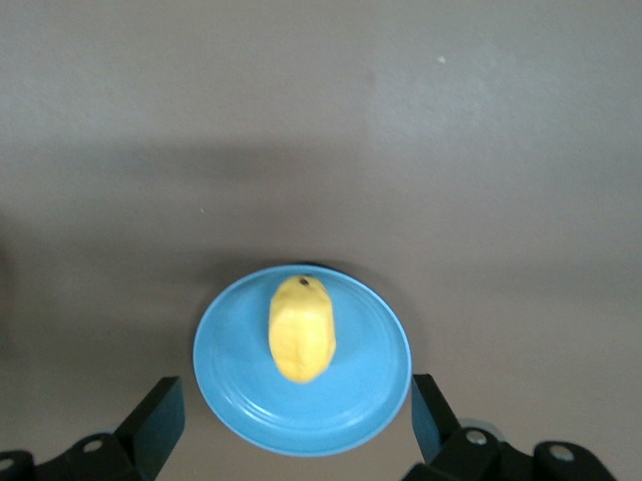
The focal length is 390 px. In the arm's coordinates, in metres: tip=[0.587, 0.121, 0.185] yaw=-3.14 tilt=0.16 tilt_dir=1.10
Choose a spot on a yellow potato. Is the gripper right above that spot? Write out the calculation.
Yellow potato: at (302, 318)
Going straight down, the gripper lands at: (324, 256)
Error right in the image ≈ -0.013 m
Error up in the image ≈ -0.031 m
Image right, in the arm's axes = (cos(yaw), sin(yaw)) = (cos(-3.14), sin(-3.14)) = (-1.000, -0.002)
Image up, in the arm's axes = (-sin(yaw), cos(yaw)) = (0.002, -1.000)
Move = error right · image right + error up · image up = -0.013 · (-1.000, -0.002) + (-0.031) · (0.002, -1.000) = (0.013, 0.031) m
New position = tip + move = (0.587, 0.121) + (0.013, 0.031) = (0.600, 0.152) m
Distance to move = √(0.013² + 0.031²) = 0.034 m
Lined up (within 0.02 m)? 0.034 ≥ 0.02, so no
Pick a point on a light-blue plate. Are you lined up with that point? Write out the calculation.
Light-blue plate: at (324, 416)
Going straight down, the gripper lands at: (324, 256)
Error right in the image ≈ -0.001 m
Error up in the image ≈ -0.162 m
Image right, in the arm's axes = (cos(yaw), sin(yaw)) = (cos(-3.14), sin(-3.14)) = (-1.000, -0.002)
Image up, in the arm's axes = (-sin(yaw), cos(yaw)) = (0.002, -1.000)
Move = error right · image right + error up · image up = -0.001 · (-1.000, -0.002) + (-0.162) · (0.002, -1.000) = (0.001, 0.162) m
New position = tip + move = (0.587, 0.121) + (0.001, 0.162) = (0.588, 0.283) m
Distance to move = √(0.001² + 0.162²) = 0.162 m
Lined up (within 0.02 m)? 0.162 ≥ 0.02, so no
